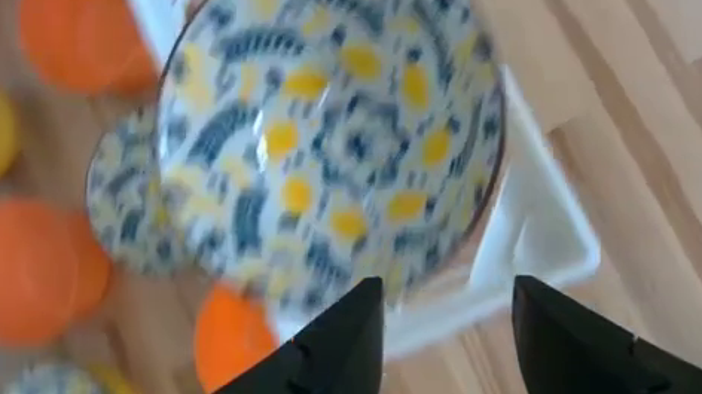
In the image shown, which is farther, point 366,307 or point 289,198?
point 289,198

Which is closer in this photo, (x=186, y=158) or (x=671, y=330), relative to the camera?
(x=186, y=158)

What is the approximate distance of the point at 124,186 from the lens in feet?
1.29

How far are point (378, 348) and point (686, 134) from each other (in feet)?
0.99

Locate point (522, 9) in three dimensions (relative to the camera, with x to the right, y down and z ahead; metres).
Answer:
(0.121, -0.132, 0.330)

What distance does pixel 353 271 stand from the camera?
0.627 ft

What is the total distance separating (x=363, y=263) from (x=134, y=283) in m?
0.30

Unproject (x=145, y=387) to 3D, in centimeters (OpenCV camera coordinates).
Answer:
(-17.2, 16.1, 42.1)

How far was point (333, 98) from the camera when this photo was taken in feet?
0.65

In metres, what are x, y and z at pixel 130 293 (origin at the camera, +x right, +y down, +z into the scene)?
(-0.185, 0.082, 0.428)

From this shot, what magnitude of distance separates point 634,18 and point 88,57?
0.43m

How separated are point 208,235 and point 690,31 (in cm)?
31.9

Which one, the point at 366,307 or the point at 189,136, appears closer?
the point at 366,307

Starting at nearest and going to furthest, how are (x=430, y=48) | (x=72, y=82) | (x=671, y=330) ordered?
1. (x=430, y=48)
2. (x=671, y=330)
3. (x=72, y=82)

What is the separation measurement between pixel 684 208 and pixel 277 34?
10.80 inches

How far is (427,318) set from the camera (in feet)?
0.63

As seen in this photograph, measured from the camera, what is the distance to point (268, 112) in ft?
0.65

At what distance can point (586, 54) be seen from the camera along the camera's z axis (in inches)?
12.36

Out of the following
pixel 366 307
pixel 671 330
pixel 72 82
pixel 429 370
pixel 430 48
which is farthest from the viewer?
pixel 72 82

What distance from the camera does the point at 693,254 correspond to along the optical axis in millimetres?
287

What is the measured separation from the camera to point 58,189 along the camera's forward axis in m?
0.46

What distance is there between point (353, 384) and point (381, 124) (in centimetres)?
13.4

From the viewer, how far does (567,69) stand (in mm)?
318
